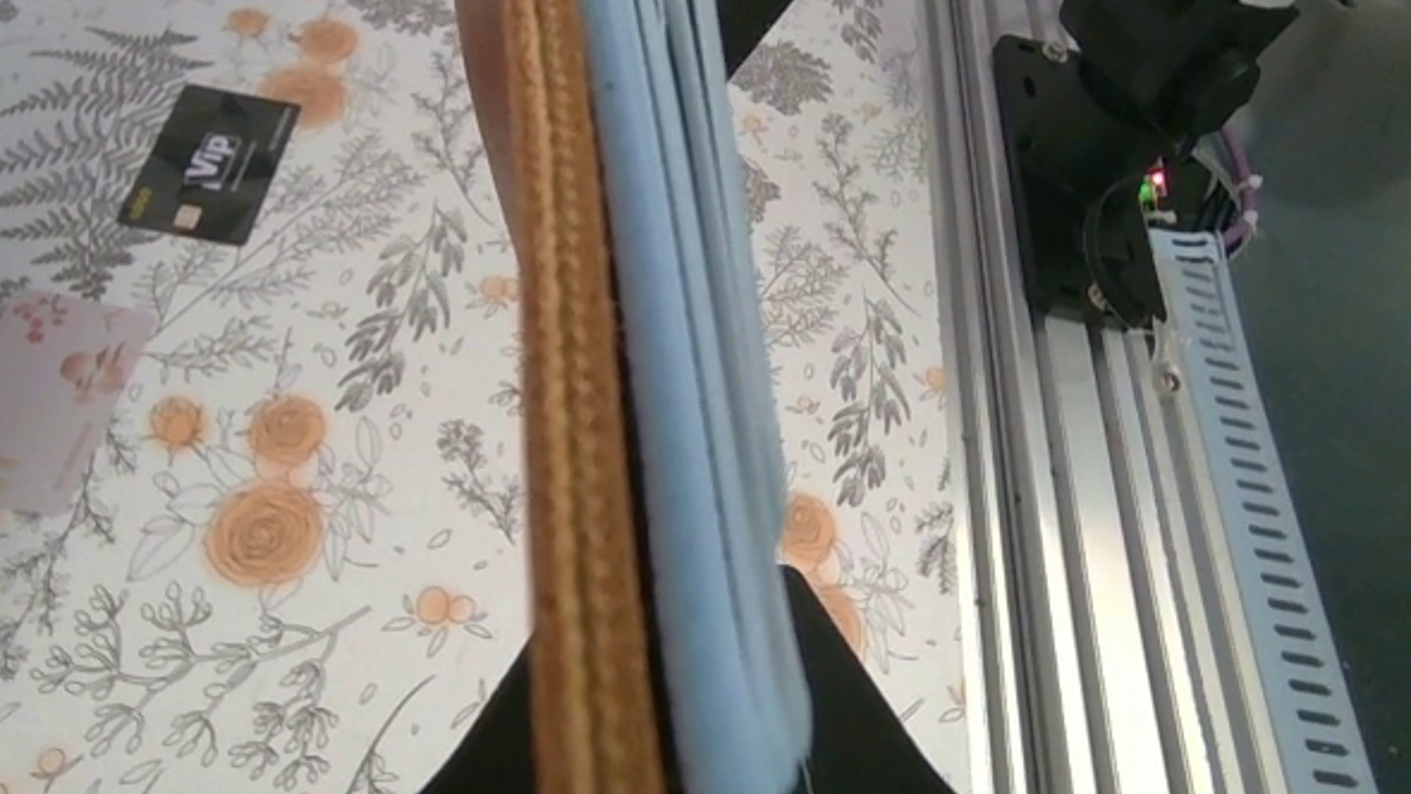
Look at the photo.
Which side border of the image, right or left, has more space between it and the pale pink card at (x=8, y=446)?
A: right
B: left
-> A
Should a person facing the camera turn left to look at the black card at (x=199, y=192)?
A: no
B: yes
-> A
